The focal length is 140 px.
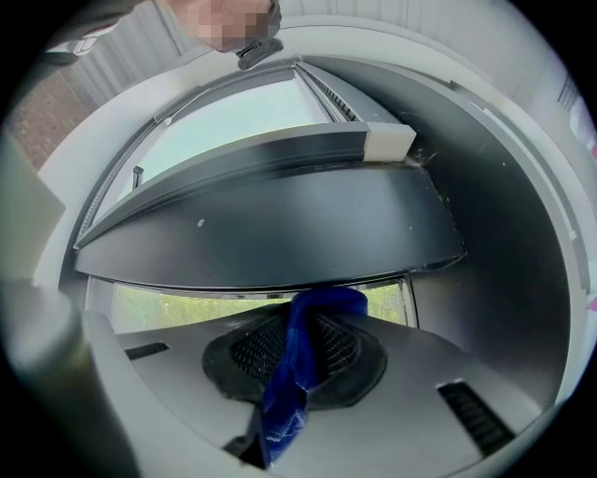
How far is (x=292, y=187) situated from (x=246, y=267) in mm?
56

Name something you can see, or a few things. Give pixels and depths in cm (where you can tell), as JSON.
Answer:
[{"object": "black rail", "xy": [281, 224]}, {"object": "blue cloth", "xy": [300, 359], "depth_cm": 8.9}]

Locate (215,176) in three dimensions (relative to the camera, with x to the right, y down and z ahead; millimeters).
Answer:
(-65, -45, 94)

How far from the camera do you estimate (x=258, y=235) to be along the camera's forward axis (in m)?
0.079

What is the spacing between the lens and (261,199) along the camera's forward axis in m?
0.088

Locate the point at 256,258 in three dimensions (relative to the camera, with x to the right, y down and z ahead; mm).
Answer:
(-24, 13, 76)

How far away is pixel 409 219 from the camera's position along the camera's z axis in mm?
68

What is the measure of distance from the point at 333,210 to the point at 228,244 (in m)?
0.066

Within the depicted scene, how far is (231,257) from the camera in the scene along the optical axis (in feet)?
0.258

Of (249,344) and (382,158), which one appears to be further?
(382,158)

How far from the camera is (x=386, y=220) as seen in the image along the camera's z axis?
0.070 meters

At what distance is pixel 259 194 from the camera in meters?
0.089

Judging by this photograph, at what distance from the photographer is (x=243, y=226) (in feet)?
0.272

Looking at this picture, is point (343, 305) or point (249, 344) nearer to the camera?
point (249, 344)

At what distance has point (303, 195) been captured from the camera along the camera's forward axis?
0.273ft

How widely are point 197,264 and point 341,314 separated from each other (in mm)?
102

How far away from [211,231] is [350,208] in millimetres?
90
